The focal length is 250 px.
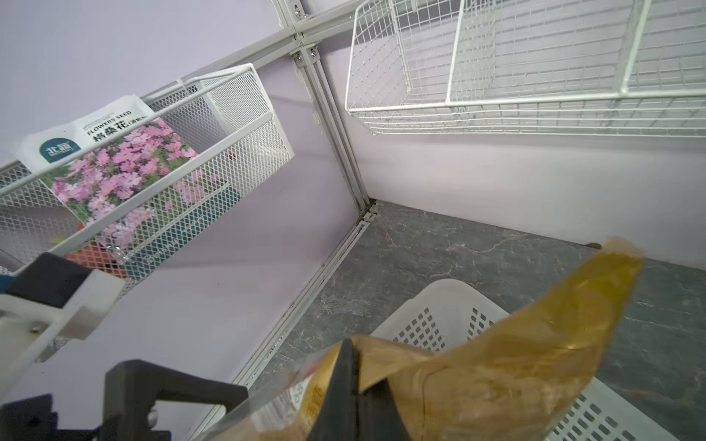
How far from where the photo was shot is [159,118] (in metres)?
0.275

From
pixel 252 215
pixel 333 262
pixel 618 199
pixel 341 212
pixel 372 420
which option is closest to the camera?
pixel 372 420

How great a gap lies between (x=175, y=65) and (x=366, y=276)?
0.429m

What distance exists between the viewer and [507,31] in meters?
0.295

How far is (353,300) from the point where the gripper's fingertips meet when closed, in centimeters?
37.2

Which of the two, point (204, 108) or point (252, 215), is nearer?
point (204, 108)

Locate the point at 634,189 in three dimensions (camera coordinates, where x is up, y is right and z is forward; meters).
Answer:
(0.031, 0.357, 0.314)

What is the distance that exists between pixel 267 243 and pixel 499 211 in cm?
43.9

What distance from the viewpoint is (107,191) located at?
0.227 metres

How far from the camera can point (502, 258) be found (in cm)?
41.6

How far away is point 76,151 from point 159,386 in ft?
0.830

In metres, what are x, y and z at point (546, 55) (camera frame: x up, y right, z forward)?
(0.174, 0.224, 0.288)

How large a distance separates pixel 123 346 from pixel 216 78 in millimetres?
361

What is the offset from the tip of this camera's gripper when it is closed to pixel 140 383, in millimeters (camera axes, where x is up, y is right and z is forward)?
(-16, -91, 10)

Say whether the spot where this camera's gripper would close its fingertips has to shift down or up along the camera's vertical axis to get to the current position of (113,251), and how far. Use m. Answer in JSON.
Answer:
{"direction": "up", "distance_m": 0.022}

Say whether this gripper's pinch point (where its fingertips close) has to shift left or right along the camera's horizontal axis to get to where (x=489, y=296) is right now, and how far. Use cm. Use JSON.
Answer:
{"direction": "right", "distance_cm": 20.9}

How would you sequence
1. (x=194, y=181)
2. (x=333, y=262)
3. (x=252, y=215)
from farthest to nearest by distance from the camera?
(x=333, y=262) > (x=252, y=215) > (x=194, y=181)

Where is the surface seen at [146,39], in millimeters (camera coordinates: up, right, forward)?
(208, -263, 312)

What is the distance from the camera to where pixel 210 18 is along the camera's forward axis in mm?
359

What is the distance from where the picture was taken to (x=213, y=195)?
257 millimetres

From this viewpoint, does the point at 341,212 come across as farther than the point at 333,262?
Yes

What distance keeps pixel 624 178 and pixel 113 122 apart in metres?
0.599

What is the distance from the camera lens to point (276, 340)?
1.540 ft

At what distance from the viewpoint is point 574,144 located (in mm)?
325

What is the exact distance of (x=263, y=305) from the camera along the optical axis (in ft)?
1.627

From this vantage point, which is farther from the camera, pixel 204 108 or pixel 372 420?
pixel 204 108

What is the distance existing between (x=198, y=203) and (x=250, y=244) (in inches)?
8.72
